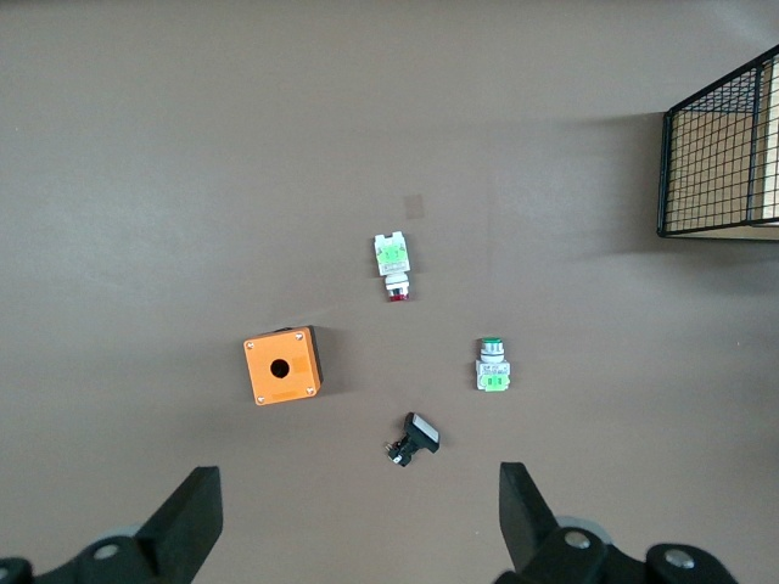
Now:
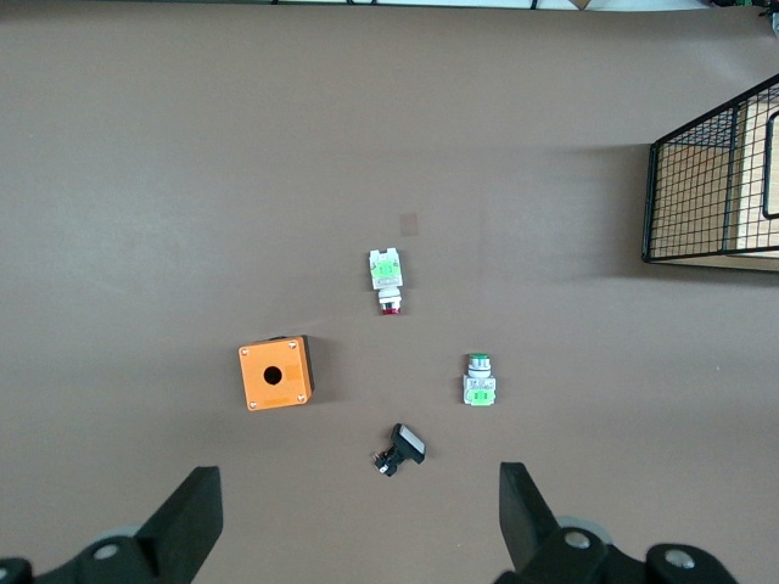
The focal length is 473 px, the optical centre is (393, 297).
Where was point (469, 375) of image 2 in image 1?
[482, 360]
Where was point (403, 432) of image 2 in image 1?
[416, 421]
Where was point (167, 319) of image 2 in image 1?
[168, 314]
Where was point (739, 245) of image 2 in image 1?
[765, 214]
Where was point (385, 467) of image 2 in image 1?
[399, 458]
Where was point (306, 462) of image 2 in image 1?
[317, 455]
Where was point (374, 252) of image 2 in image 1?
[379, 237]
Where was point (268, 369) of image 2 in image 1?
[275, 362]
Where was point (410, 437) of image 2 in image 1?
[424, 426]
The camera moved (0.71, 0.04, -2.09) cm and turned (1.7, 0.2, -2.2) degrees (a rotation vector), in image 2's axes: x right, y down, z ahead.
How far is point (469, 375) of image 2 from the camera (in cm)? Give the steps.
Same point in image 1: (482, 360)
Lens distortion: small
Corrected for the turn = (482, 360) rotated by (-1.7, -0.2, 2.2) degrees = (478, 378)
Disparity in x = 478 - 469 = 9 px, too small to triangulate
Depth by eye ≈ 60.1 cm
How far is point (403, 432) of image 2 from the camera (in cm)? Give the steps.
Same point in image 1: (416, 421)
Lens distortion: small
Corrected for the turn = (416, 421) rotated by (-1.7, -0.2, 2.2) degrees = (409, 437)
Disparity in x = 409 - 403 = 6 px, too small to triangulate
Depth by eye ≈ 60.5 cm
